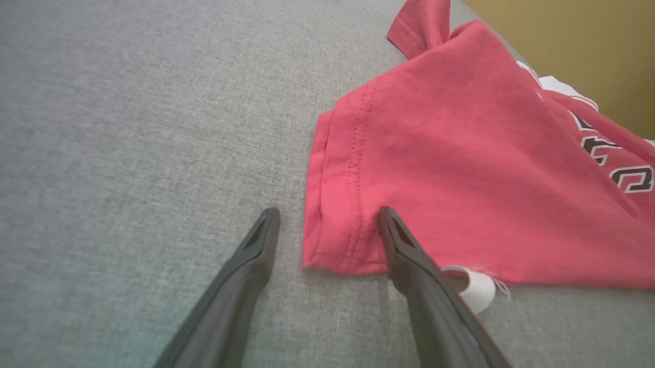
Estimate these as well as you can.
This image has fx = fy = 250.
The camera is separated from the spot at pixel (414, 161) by 131 millimeters.
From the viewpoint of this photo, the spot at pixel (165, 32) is 135 millimeters away.
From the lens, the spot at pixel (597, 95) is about 553 millimeters away.
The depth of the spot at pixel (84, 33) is 116 millimeters.
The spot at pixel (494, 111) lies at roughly 161 millimeters from the camera.
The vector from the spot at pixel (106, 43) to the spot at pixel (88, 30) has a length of 14 millimeters.
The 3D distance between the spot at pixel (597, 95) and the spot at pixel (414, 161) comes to 761 millimeters.
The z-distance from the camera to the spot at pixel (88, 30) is 118 millimeters.
